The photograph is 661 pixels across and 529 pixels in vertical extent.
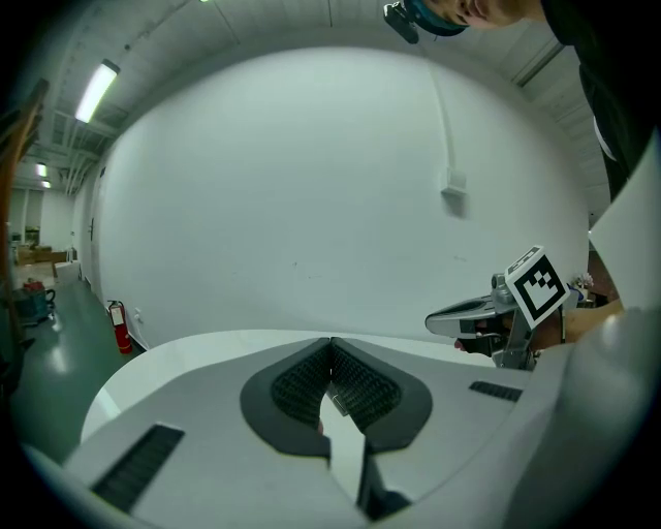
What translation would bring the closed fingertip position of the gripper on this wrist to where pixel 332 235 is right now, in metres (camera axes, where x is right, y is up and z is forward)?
(-0.003, 0.145, 0.412)

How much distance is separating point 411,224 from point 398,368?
53.0 centimetres

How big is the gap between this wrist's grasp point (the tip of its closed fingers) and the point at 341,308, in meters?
0.44

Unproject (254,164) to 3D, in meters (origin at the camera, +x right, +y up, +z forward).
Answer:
(-0.301, 0.385, 0.524)

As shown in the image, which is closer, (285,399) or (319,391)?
(285,399)

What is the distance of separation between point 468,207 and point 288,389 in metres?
0.74

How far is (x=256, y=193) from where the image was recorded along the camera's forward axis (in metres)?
0.53

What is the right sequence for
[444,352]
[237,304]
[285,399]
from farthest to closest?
[237,304] > [444,352] > [285,399]

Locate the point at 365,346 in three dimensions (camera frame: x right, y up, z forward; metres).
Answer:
(0.022, -0.054, 0.091)

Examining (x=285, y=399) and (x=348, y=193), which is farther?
(x=348, y=193)

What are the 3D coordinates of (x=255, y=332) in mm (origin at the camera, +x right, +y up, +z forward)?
(-237, -223, 442)

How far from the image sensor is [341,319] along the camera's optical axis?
0.54 m

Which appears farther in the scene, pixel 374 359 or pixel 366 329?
pixel 366 329

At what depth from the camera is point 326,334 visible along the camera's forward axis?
50.3cm

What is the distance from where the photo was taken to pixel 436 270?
502 millimetres

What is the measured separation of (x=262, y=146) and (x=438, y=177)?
693 mm

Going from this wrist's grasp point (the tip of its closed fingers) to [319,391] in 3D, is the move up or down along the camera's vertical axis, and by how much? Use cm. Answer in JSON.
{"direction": "down", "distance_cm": 3.2}

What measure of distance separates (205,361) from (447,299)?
0.78 meters

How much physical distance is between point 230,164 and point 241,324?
680 millimetres

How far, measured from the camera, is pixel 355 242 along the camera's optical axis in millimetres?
518

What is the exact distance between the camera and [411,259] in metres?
0.51

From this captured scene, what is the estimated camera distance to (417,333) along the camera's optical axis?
52.1 centimetres

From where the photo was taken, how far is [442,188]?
46.4 cm

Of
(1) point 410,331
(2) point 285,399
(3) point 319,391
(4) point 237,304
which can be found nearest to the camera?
(2) point 285,399

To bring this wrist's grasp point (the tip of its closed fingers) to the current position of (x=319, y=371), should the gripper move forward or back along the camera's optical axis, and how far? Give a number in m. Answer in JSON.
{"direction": "back", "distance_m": 0.021}

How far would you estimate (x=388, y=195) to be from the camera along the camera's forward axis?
0.50 metres

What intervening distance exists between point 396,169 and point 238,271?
70.4cm
